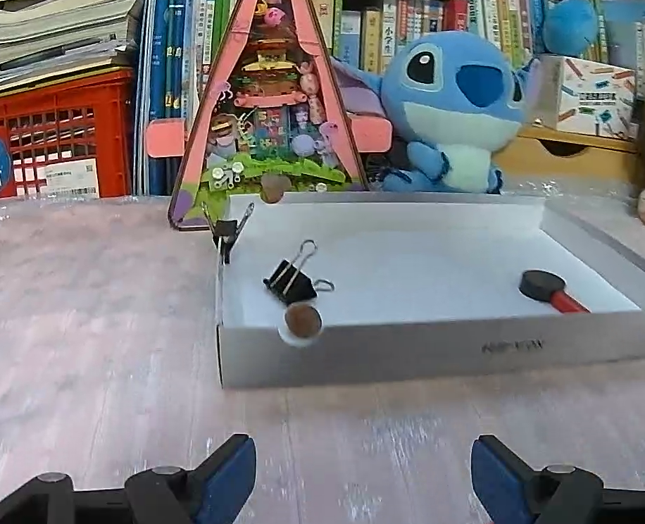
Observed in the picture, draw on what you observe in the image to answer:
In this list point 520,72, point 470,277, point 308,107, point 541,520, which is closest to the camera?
point 541,520

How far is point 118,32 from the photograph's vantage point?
462 millimetres

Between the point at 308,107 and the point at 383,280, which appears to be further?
the point at 308,107

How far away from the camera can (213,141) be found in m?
0.465

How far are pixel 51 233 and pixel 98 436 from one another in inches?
11.49

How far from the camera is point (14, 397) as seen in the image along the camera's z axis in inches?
9.05

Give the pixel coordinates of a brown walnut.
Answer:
[303, 319]

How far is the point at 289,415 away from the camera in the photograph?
0.233m

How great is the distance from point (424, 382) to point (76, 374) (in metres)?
0.182

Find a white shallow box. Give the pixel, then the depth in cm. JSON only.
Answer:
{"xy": [441, 348], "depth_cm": 25.1}

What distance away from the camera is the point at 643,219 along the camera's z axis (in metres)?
0.548

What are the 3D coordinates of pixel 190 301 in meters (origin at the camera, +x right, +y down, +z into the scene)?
(-0.084, 0.024, 0.327)

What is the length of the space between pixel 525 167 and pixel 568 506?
57.5cm

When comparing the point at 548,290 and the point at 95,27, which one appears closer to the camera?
the point at 548,290

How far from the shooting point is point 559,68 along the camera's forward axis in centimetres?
56.9

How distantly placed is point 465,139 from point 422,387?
0.294 metres

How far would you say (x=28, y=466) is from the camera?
18.9 centimetres

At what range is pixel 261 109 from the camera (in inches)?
17.91

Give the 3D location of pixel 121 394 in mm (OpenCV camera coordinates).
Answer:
(-99, 62, 238)

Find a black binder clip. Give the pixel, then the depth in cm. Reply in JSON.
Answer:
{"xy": [290, 279], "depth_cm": 33.1}
